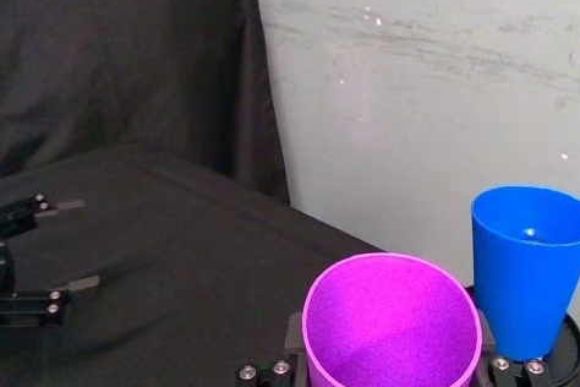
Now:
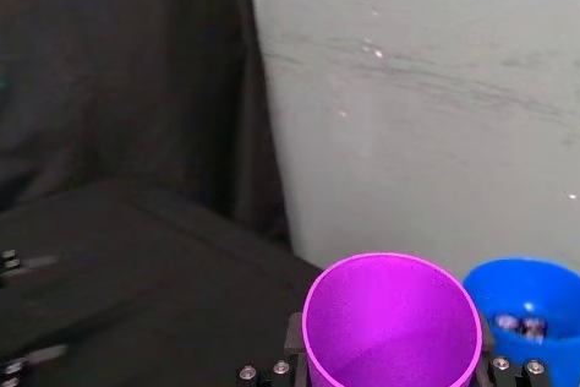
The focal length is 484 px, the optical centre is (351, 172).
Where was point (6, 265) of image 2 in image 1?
[40, 206]
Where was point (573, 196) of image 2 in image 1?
[564, 156]
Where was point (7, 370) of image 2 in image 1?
[50, 296]
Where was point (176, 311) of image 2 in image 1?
[191, 261]
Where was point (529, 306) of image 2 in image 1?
[528, 229]
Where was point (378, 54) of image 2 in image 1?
[377, 22]
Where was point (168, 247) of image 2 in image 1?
[178, 206]
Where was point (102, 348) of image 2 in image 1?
[123, 293]
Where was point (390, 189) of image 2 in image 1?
[389, 154]
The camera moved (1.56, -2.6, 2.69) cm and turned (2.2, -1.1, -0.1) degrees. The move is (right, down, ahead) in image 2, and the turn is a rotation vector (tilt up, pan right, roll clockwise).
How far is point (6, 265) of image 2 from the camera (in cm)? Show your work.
Match in image 1: (40, 206)
Lens distortion: small
Corrected for the turn = (40, 206) rotated by (-2.2, 1.1, 0.1) degrees = (52, 224)
Shift in x = 52 − 6 = 46 px
Pixels from centre = 52 − 351 = -299 px
Depth = (focal length × move right − pixels from centre × move ahead) ÷ shift = (484 × 1.56 − (-299) × 2.69) ÷ 46 = (755.04 − (-804.31)) ÷ 46 = 1559.35 ÷ 46 = 33.9 cm
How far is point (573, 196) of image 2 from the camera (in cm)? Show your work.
Match in image 1: (564, 156)
Lens distortion: small
Corrected for the turn = (564, 156) rotated by (-2.2, 1.1, 0.1) degrees = (575, 175)
Shift in y = 175 − 196 = -21 px
Pixels from centre = 175 − 172 = 3 px
Depth = (focal length × move down − pixels from centre × move ahead) ÷ shift = (484 × (-2.6) − 3 × 2.69) ÷ (-21) = (-1258.4 − 8.07) ÷ (-21) = -1266.47 ÷ (-21) = 60.3 cm
